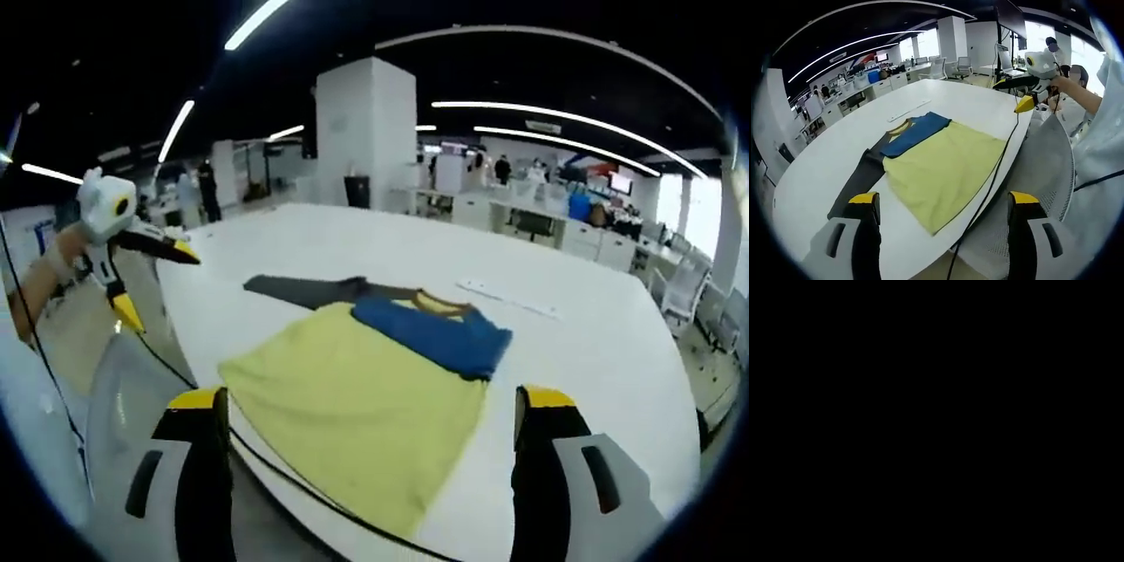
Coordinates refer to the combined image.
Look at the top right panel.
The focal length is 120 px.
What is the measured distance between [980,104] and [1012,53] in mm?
1441

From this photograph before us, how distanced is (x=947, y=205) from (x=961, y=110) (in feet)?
1.525

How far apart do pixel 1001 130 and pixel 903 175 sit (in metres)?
0.397

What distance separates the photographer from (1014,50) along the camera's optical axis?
3.868 feet

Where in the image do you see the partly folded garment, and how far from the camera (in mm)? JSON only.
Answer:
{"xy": [937, 166], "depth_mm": 356}

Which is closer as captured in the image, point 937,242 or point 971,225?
point 937,242

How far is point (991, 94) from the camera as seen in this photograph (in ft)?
2.504

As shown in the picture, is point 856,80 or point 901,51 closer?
point 856,80

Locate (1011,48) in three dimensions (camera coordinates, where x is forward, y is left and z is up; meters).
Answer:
(1.168, -0.979, 1.310)

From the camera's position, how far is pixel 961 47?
3.409 metres

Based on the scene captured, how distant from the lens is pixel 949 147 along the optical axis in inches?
16.23

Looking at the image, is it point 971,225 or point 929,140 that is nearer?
point 971,225

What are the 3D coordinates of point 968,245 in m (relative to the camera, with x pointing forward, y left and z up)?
(0.187, -0.055, -0.221)

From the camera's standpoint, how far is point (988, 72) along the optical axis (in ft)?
13.837

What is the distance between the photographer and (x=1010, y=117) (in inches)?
20.39

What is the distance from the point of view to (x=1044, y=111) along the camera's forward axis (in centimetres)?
87.2

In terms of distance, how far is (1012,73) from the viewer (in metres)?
0.746

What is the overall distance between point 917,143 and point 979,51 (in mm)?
5192
